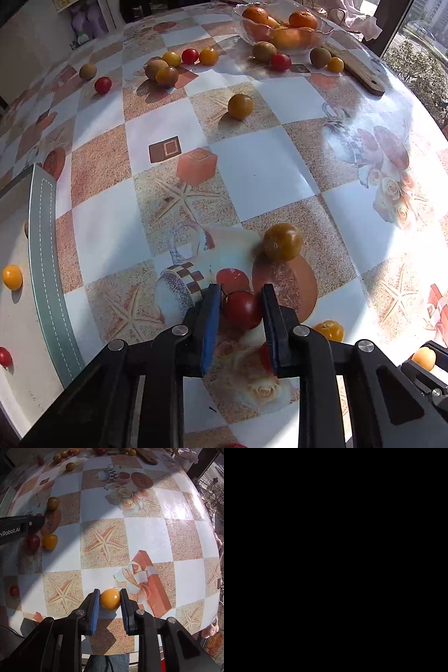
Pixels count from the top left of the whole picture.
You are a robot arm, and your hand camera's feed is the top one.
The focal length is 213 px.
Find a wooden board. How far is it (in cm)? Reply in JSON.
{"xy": [356, 70], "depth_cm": 17.6}
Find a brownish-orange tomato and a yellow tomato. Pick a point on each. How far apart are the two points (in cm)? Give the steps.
Brownish-orange tomato: at (282, 241), depth ≈ 11.7 cm
Yellow tomato: at (329, 330), depth ≈ 11.1 cm
Offset across the image ≈ 6.1 cm
Depth offset = 11.7 − 11.1 = 0.6 cm
Distance = √(offset across the image² + depth offset²) = √(6.1² + 0.6²) = 6.1 cm
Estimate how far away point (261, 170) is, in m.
0.15
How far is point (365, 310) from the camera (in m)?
0.13
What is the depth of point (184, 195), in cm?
14.1
